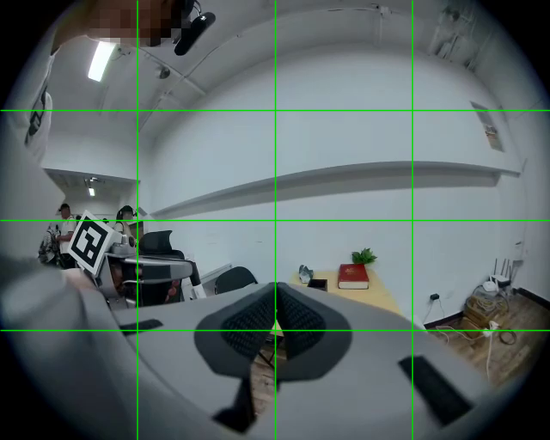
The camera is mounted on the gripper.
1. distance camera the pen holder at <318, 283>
60 cm
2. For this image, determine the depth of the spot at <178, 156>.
154 cm
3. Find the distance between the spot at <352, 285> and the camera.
65 cm
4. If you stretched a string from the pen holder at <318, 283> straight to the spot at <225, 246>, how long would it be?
108 cm
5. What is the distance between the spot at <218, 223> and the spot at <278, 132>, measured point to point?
110 cm
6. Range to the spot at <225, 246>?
135 cm
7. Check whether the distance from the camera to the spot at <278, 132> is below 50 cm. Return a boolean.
false
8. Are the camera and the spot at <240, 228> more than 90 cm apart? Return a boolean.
true
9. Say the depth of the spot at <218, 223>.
138 cm
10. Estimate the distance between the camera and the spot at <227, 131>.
117 cm
